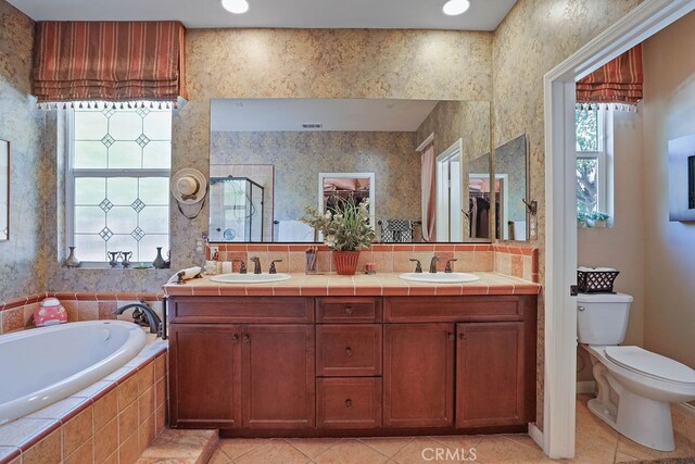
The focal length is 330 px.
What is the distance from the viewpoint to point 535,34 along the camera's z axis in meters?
1.89

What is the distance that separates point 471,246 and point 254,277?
155 cm

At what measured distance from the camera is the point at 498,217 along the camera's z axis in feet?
7.63

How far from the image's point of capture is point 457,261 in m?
2.44

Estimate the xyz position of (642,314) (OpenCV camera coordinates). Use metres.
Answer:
(2.14, 0.60, 2.43)

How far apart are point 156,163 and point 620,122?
3415 mm

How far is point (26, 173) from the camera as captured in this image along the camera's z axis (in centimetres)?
222

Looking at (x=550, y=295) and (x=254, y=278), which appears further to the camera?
(x=254, y=278)

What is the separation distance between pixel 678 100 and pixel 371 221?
216 cm

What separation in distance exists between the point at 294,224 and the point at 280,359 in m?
0.94

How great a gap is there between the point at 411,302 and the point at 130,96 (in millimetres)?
2290

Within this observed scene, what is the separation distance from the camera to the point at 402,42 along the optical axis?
2391 mm

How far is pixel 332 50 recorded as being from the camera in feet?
7.80

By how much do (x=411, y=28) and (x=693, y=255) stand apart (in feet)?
7.84

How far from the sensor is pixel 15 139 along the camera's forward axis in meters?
2.15

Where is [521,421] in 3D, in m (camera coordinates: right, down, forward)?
(0.98, 1.06, 1.89)

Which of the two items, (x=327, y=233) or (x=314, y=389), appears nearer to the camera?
(x=314, y=389)

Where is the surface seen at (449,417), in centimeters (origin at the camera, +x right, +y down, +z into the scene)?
(57, 103, 186)

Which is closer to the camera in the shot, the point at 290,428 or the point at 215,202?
the point at 290,428

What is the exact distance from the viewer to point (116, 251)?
8.23ft

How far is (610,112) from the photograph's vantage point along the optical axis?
241 cm
